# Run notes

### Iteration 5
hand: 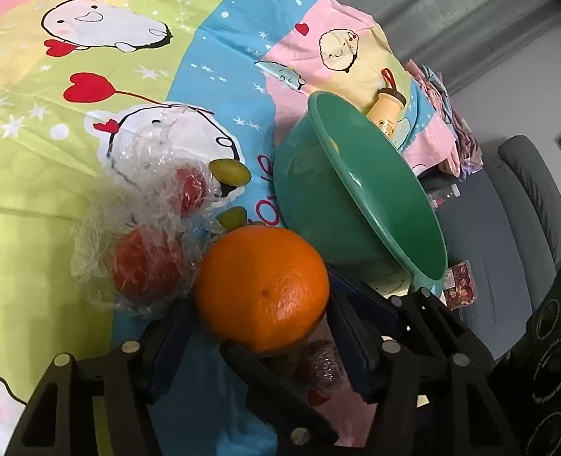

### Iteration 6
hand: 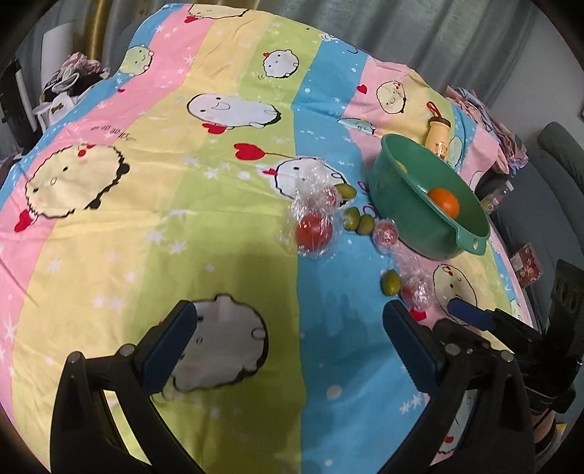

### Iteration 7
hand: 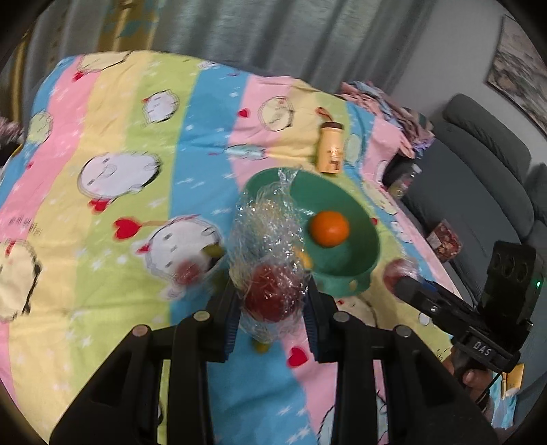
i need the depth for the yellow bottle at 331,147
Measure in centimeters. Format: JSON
{"estimate_cm": 50.4}
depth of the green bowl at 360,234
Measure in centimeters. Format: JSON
{"estimate_cm": 31.9}
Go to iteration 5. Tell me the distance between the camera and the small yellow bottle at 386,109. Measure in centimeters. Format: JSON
{"estimate_cm": 44.1}
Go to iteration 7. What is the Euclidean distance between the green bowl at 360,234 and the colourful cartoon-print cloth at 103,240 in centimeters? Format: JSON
{"estimate_cm": 38.0}
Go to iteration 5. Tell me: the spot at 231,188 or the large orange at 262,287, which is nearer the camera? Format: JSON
{"estimate": "large orange at 262,287"}
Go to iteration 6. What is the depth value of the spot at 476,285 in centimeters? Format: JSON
{"estimate_cm": 26.0}
